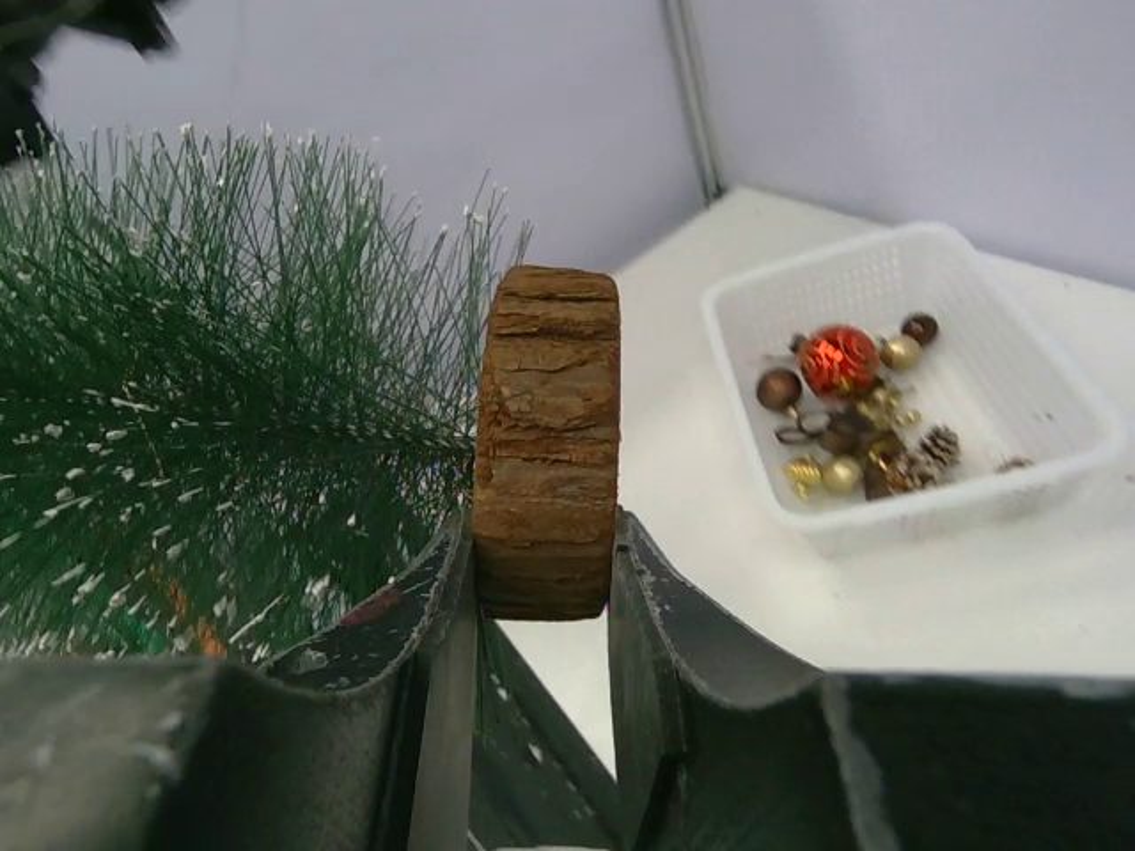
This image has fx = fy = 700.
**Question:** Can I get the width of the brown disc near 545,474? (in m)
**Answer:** 0.025

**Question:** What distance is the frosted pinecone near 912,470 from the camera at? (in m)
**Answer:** 0.593

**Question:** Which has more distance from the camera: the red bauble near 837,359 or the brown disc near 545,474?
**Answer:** red bauble

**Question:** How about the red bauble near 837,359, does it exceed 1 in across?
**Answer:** yes

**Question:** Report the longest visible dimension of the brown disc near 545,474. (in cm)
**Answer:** 6.9

